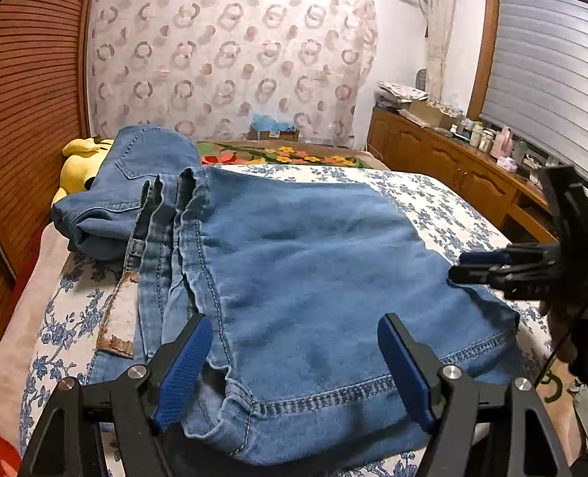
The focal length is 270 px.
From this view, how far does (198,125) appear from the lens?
5.663 ft

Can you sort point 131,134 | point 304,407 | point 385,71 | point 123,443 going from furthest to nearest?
1. point 385,71
2. point 131,134
3. point 304,407
4. point 123,443

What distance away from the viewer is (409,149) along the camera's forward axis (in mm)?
1678

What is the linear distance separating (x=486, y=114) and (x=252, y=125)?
1.68m

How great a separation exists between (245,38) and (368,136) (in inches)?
49.22

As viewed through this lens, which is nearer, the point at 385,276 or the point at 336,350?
the point at 336,350

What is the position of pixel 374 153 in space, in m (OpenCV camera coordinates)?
(0.645, -0.693, 2.058)

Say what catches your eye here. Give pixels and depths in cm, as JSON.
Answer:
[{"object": "yellow plush", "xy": [78, 163], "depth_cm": 62.9}, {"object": "floral blanket", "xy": [283, 156], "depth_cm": 124.7}]

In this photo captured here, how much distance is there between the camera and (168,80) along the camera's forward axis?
1.47 meters

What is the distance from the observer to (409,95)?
1.65m

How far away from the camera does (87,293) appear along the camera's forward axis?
0.596 ft

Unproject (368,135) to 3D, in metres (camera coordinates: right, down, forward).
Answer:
(0.618, -0.861, 2.098)

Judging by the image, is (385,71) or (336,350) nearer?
(336,350)

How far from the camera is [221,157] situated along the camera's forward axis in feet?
3.71

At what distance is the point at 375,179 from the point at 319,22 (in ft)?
5.77

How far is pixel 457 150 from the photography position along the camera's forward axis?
4.268ft

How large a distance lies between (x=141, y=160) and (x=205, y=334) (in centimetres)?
28.6

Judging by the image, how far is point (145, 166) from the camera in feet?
0.95
